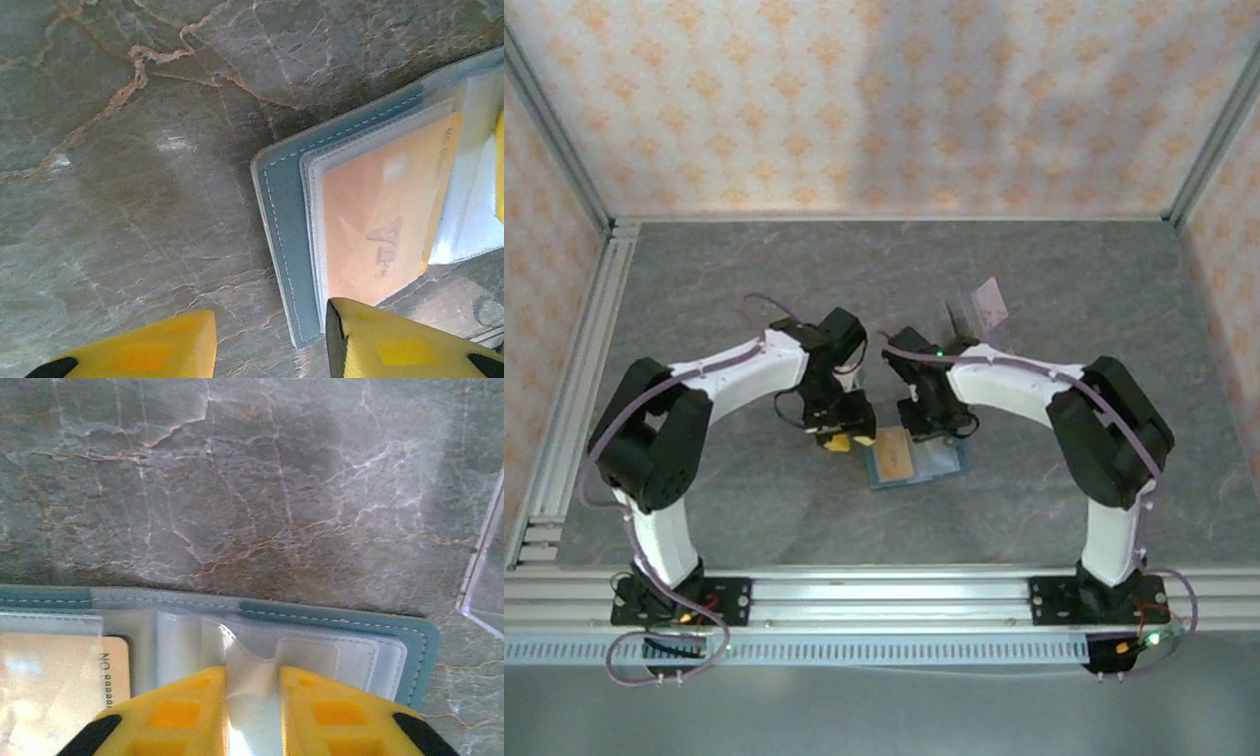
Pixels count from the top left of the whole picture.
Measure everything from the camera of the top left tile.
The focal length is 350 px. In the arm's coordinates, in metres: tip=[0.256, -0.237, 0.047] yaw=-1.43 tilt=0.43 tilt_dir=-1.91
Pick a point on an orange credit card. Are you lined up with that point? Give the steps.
Orange credit card: at (383, 212)
Spot straight below the gripper: (231, 229)
Gap right in the picture ≈ 0.052 m
Gap up in the picture ≈ 0.003 m
Picture right, in the arm's axes = (cos(yaw), sin(yaw)) = (cos(-1.43), sin(-1.43)) = (0.140, -0.990)
Picture up, in the arm's axes = (-sin(yaw), cos(yaw)) = (0.990, 0.140)
Move = gap right × picture right + gap up × picture up = 0.052 × (0.140, -0.990) + 0.003 × (0.990, 0.140) = (0.010, -0.051) m
New position = tip + move = (0.256, -0.237) + (0.010, -0.051) = (0.266, -0.288) m
Length of the move = √(0.010² + (-0.051)²) = 0.052 m
Lined up (within 0.02 m)? 0.052 ≥ 0.02, so no
